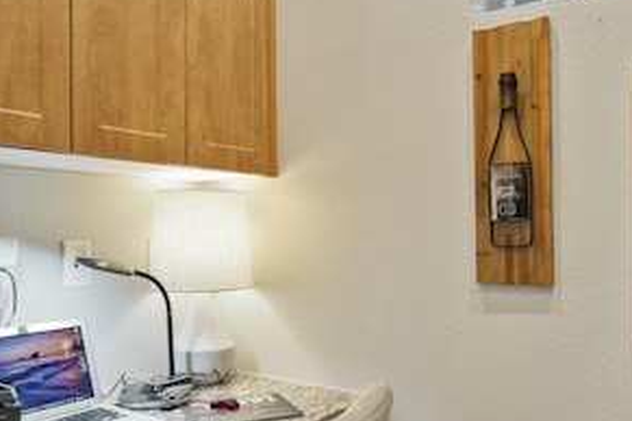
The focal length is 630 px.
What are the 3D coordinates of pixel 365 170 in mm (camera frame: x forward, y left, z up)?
(1797, -147, 110)

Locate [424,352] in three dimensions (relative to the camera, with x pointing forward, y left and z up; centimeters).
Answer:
(166, -30, -39)

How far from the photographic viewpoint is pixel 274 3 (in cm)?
202

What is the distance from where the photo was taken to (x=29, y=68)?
140 centimetres

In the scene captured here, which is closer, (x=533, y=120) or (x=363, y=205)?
(x=533, y=120)

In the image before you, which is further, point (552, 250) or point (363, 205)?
point (363, 205)

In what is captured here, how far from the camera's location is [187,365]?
1944mm

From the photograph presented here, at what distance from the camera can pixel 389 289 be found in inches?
68.2

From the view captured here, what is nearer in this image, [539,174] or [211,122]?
[539,174]

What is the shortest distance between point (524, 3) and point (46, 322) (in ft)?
4.89

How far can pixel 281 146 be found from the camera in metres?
2.00

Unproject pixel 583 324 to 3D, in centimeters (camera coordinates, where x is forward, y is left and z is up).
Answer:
(141, -62, -27)

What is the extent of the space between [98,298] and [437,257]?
1.01m

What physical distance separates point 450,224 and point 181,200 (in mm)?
791

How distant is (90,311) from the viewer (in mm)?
1869

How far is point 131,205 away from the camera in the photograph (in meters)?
2.00

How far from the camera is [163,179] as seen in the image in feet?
6.75

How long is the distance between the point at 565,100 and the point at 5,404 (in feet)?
4.28

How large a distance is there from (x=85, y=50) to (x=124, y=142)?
22cm

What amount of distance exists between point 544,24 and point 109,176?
129 cm

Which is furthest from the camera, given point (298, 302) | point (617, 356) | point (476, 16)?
point (298, 302)

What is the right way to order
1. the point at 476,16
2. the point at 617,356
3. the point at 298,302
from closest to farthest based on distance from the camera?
the point at 617,356, the point at 476,16, the point at 298,302

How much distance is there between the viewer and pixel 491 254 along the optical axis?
1.54m
